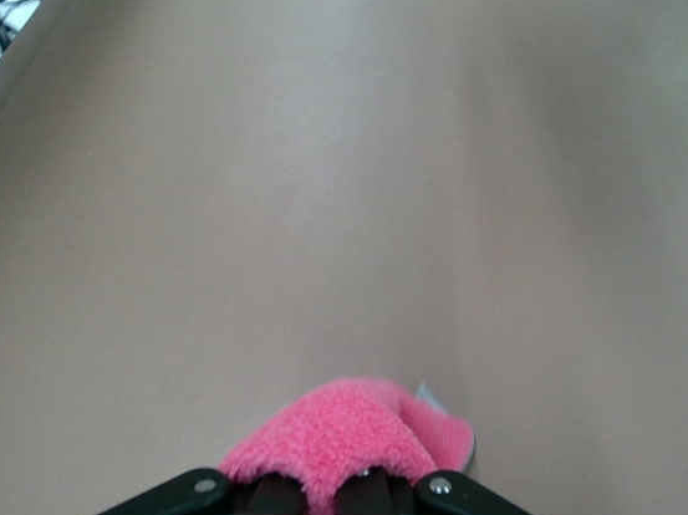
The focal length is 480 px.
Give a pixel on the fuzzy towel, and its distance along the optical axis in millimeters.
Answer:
(339, 438), 124 millimeters

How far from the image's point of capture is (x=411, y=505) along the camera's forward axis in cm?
11.0

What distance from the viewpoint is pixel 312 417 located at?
13.1 centimetres

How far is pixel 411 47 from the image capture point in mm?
546

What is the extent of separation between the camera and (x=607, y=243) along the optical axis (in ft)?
1.328

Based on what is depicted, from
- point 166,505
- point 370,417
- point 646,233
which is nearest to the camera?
point 166,505

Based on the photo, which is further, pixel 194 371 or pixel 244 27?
pixel 244 27

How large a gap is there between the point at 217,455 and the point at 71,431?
10.8cm

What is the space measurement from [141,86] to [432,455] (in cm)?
48.4

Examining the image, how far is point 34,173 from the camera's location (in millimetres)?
483

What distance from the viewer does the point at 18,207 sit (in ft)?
1.521

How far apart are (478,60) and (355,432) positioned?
0.502 meters

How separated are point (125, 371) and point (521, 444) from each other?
0.962ft

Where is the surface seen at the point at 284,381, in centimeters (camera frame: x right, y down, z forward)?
(-4.3, 9.1, 35.8)

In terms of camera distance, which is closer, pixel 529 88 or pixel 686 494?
pixel 686 494

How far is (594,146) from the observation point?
0.460 m

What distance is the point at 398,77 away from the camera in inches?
20.57

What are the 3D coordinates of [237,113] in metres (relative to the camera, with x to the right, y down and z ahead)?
(-0.112, -0.151, 0.508)
